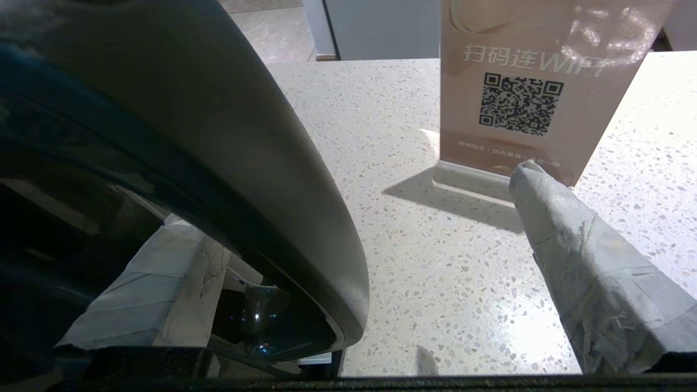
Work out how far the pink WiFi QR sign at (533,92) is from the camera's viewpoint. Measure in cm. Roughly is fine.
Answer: The depth is 20 centimetres.
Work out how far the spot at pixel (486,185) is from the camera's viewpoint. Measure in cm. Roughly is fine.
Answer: The depth is 27 centimetres.
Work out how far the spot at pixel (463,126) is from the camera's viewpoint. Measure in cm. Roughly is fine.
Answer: The depth is 24 centimetres.
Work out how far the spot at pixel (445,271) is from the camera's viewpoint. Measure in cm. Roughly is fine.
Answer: The depth is 24 centimetres.
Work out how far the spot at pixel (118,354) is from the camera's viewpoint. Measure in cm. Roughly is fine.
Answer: The depth is 6 centimetres.
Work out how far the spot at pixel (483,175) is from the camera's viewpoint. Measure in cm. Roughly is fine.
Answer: The depth is 27 centimetres.
